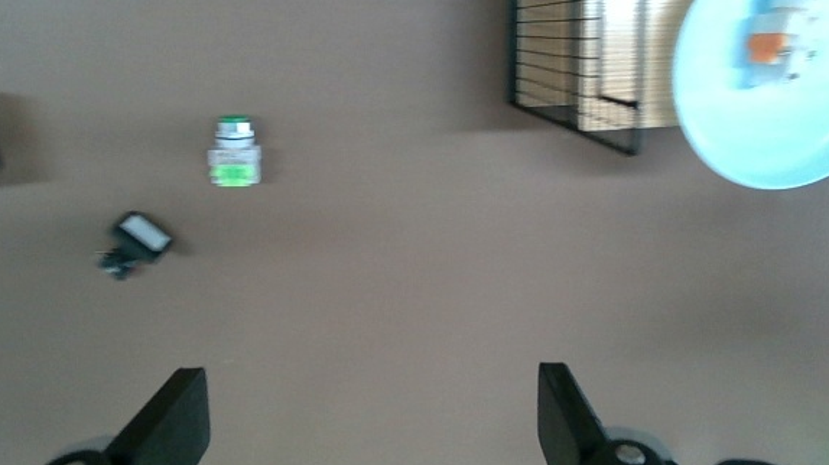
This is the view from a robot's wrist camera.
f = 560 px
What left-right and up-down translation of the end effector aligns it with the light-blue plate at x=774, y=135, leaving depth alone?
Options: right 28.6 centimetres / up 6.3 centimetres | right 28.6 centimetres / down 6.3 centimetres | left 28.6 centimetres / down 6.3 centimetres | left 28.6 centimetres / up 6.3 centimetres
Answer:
right 28.6 centimetres / up 6.3 centimetres
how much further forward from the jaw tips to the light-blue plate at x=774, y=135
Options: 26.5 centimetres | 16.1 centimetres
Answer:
26.5 centimetres
